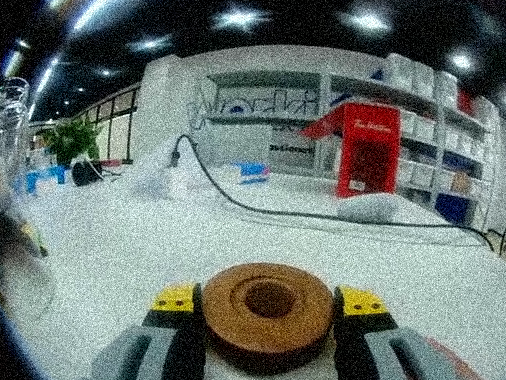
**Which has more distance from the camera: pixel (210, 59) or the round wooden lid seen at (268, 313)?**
pixel (210, 59)

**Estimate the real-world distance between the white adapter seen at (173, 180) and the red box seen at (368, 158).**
roughly 0.47 meters

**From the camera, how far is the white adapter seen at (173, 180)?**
roughly 0.38 meters

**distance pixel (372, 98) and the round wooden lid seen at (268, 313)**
roughly 2.82 meters

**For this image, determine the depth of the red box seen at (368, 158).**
roughly 0.43 meters

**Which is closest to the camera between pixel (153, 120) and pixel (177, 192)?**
pixel (177, 192)

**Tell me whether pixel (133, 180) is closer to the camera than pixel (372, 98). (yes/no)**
yes

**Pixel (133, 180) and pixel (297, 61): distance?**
roughly 2.76 meters

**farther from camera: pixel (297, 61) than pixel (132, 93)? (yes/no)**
no

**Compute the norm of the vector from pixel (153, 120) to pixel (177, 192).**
roughly 3.04 meters

